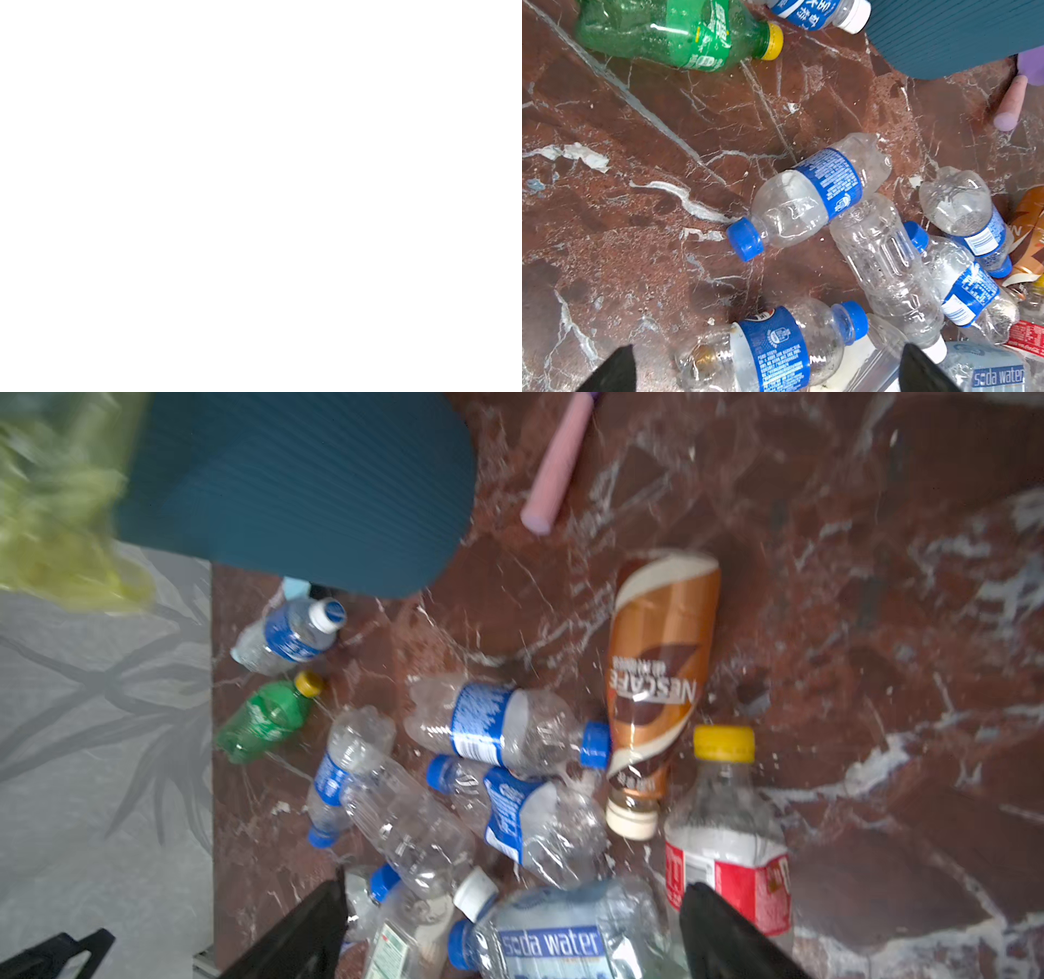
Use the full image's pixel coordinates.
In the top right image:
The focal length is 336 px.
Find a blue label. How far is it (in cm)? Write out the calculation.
Location: (771, 363)
Endpoints: (754, 361), (807, 349)
Span in pixels = √((807 − 754)² + (361 − 349)²) = 54 px
Actual span ≈ 4.0 cm
Distance from the camera = focal length × actual span / span in pixels = 336 × 4.0 / 54 = 24.9 cm
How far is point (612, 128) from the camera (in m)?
0.259
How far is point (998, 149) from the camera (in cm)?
45.8
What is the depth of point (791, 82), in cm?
33.0
